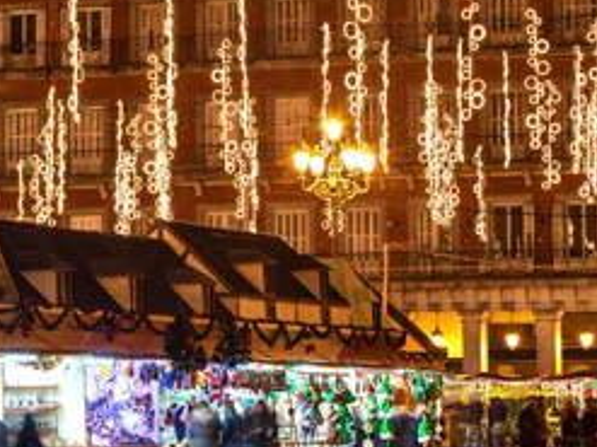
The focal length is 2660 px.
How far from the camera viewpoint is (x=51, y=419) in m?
33.1

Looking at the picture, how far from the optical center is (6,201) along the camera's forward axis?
7133cm

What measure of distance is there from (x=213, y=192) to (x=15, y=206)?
5.57 meters

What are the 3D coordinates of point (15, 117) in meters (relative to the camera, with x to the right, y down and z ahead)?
(-7.62, -2.86, 71.34)

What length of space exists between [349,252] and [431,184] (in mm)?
3271

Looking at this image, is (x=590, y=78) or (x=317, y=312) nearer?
(x=317, y=312)

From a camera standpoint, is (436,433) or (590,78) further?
(590,78)

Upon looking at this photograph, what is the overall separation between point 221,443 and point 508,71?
115ft

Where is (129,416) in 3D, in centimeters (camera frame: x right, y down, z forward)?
(-221, 253, 3477)

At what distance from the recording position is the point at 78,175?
70.9 m

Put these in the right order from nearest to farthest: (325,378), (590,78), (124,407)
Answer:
1. (124,407)
2. (325,378)
3. (590,78)

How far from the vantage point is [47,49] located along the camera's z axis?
7083cm

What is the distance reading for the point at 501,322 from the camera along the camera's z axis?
71414 millimetres

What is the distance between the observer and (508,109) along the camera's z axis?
6806 cm

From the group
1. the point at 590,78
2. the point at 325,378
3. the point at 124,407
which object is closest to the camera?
the point at 124,407

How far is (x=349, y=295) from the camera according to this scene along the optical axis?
44.0m

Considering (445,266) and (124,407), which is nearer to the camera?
(124,407)

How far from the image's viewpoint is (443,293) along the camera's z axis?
2746 inches

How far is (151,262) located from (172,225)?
8.40ft

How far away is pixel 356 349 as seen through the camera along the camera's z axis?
4167cm

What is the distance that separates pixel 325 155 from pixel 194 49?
32336mm

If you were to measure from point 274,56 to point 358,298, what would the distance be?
2618 cm

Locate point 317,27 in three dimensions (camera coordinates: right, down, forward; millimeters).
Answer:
(506, -5105, 69312)
